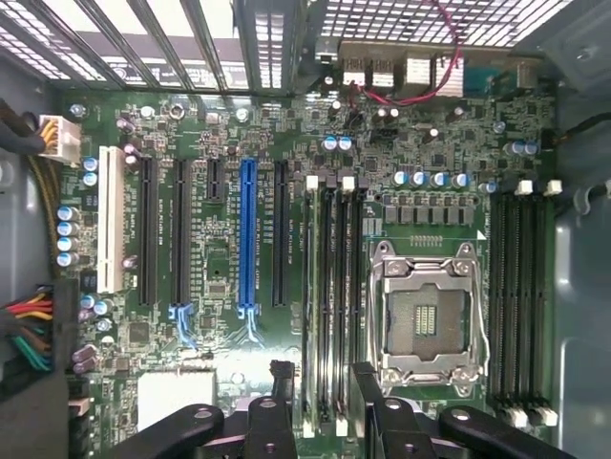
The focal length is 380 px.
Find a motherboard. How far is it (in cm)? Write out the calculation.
Position in the image: (326, 233)
Edges: (62, 274), (549, 273)
Size in the image = √((549 − 62)² + (274 − 273)²) = 487 px
Actual size ≈ 31.7 cm
Depth = focal length × actual size ÷ size in the image = 380 × 31.7 ÷ 487 = 24.7 cm
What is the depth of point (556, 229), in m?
0.256
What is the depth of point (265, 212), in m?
0.241
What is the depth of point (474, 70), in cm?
23.5
